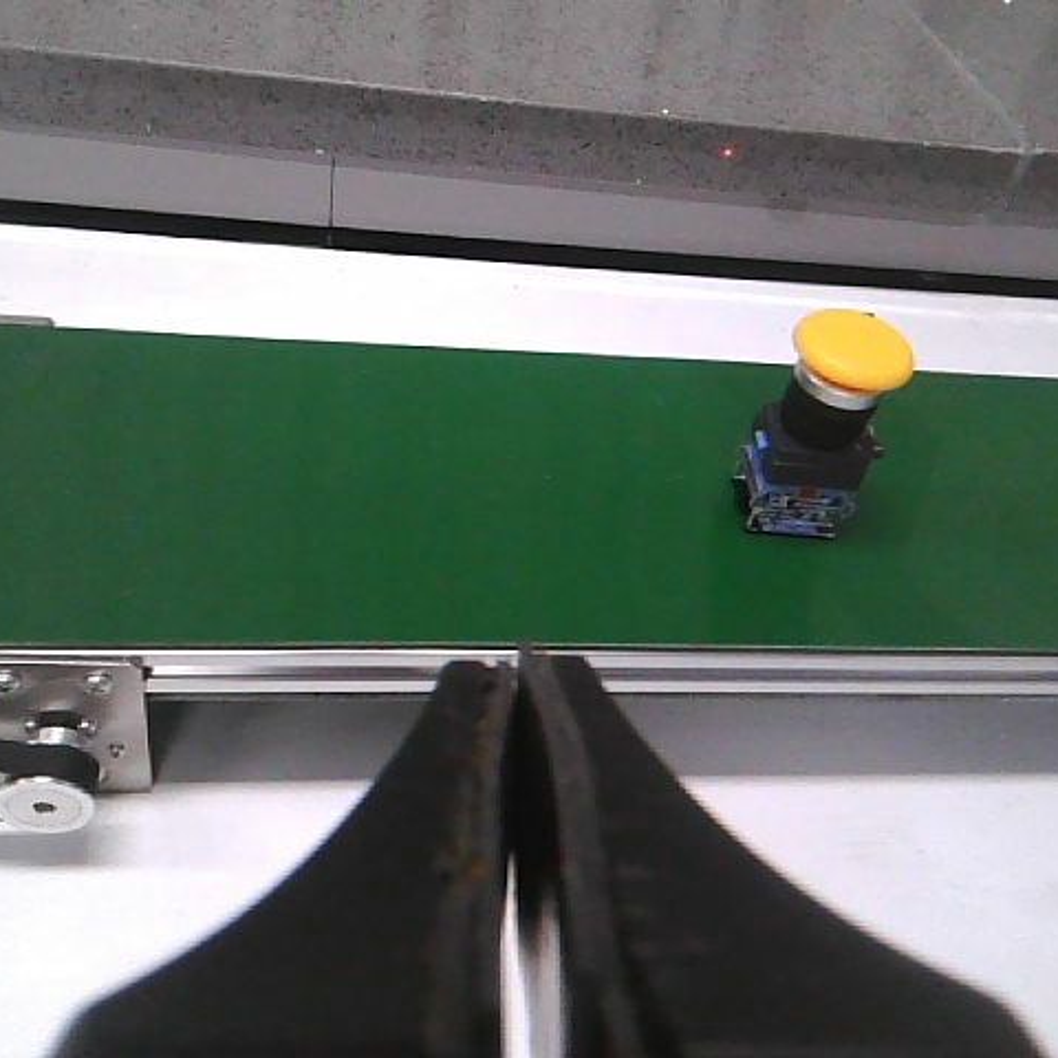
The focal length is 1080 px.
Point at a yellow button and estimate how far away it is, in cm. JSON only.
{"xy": [862, 353], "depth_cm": 33.4}
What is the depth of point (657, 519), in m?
0.376
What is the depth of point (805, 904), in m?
0.071
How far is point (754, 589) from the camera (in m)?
0.358
